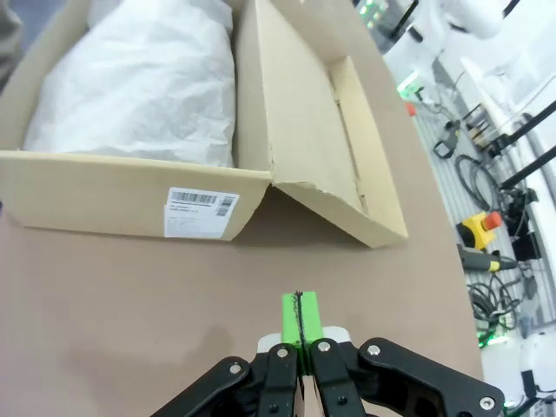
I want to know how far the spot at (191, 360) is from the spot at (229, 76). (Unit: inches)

11.6 inches

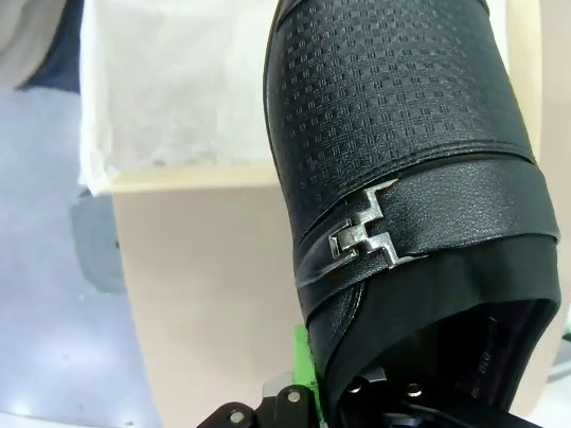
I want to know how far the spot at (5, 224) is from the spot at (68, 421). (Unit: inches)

37.9 inches

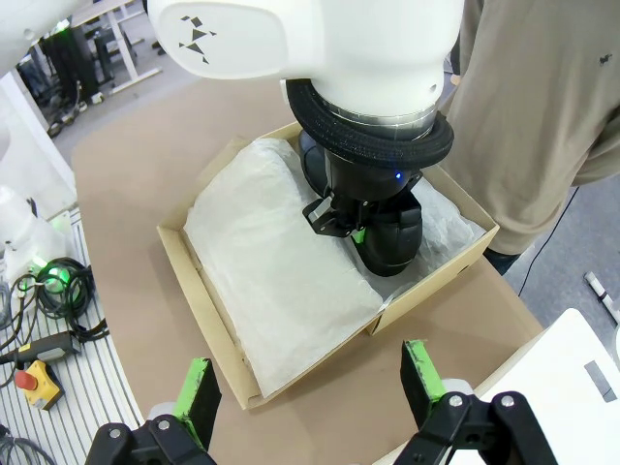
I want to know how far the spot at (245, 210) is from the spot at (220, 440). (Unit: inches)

12.9 inches

